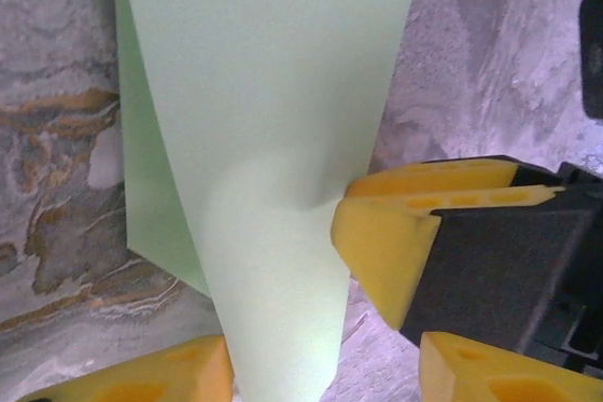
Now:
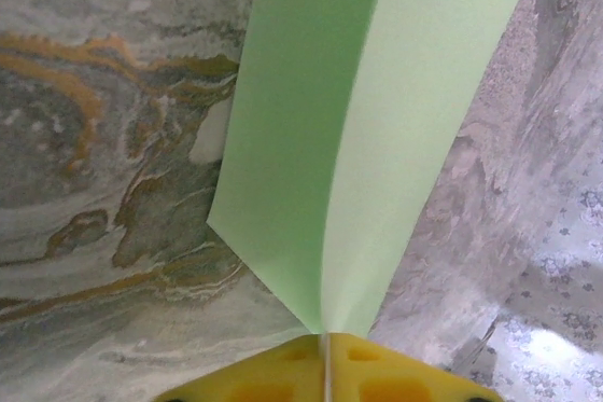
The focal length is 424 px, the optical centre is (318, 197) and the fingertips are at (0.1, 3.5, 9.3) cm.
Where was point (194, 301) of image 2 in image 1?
[136, 317]
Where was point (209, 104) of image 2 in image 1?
[94, 133]
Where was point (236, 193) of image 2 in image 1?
[145, 212]
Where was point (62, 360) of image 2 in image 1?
[6, 387]
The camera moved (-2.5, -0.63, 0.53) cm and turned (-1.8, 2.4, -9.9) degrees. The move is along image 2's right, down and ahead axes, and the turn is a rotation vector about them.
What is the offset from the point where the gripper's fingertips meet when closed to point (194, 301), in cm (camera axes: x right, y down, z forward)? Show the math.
Match in image 1: (136, 317)
Lens distortion: small
Without the rotation = (136, 317) rotated by (1.8, -2.4, 9.9) degrees = (99, 270)
Disparity in x = 99 − 194 = -95 px
Pixels from centre = 99 − 318 = -219 px
Depth = (focal length × move right − pixels from centre × move ahead) ÷ disparity = (424 × (-2.5) − (-219) × 0.53) ÷ (-95) = (-1060 − (-116.07)) ÷ (-95) = -943.93 ÷ (-95) = 9.9 cm
Right of the camera = (x − centre x) × depth ÷ focal length = (194 − 318) × 9.9 ÷ 424 = -2.9 cm
Down from the camera = (y − centre y) × depth ÷ focal length = (301 − 197) × 9.9 ÷ 424 = 2.4 cm
From the fingertips = (right, down, depth) − fingertips = (-2.9, 2.4, 9.9) − (0.1, 3.5, 9.3) = (-3.0, -1.1, 0.6) cm
Between the fingers? maybe
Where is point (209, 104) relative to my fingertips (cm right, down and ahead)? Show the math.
Match in image 1: (94, 133)
Lens distortion: small
Without the rotation = (94, 133) rotated by (1.8, -2.4, 9.9) degrees = (85, 77)
Disparity in x = 85 − 209 = -124 px
Pixels from centre = 85 − 318 = -233 px
Depth = (focal length × move right − pixels from centre × move ahead) ÷ disparity = (424 × (-2.5) − (-233) × 0.53) ÷ (-124) = (-1060 − (-123.49)) ÷ (-124) = -936.51 ÷ (-124) = 7.6 cm
Right of the camera = (x − centre x) × depth ÷ focal length = (209 − 318) × 7.6 ÷ 424 = -2.0 cm
Down from the camera = (y − centre y) × depth ÷ focal length = (104 − 197) × 7.6 ÷ 424 = -1.7 cm
From the fingertips = (right, down, depth) − fingertips = (-2.0, -1.7, 7.6) − (0.1, 3.5, 9.3) = (-2.1, -5.2, -1.7) cm
Between the fingers? no
